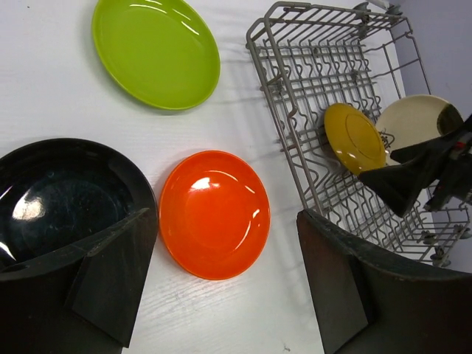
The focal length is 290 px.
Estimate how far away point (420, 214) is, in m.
0.652
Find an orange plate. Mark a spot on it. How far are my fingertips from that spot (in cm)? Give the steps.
Where the fingertips would meet: at (226, 212), depth ≈ 14.9 cm
Orange plate: at (214, 206), depth ≈ 34.9 cm
Forward = object depth − fingertip depth = 34.9 − 14.9 = 20.0 cm
Right of the fingertips ≈ -2.3 cm
Down from the fingertips ≈ 1.4 cm
Distance = √(forward² + right² + down²) = √(20.0² + (-2.3)² + 1.4²) = 20.2 cm
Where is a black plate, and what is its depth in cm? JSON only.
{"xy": [68, 188], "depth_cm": 26.1}
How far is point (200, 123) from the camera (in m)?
0.360
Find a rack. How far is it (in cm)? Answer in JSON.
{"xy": [318, 55], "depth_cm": 52.2}
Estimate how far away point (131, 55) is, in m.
0.317
